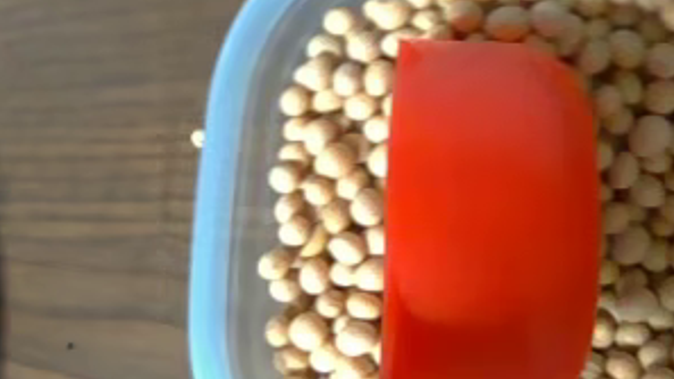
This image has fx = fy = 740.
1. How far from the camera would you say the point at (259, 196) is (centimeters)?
About 14.2 cm.
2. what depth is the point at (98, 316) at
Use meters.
About 0.240 m.
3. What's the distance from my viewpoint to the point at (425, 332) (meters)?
About 0.096 m.
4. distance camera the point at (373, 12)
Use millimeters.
About 142 mm.
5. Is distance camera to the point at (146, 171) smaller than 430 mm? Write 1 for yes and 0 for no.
1
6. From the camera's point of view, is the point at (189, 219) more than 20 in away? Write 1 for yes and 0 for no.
0
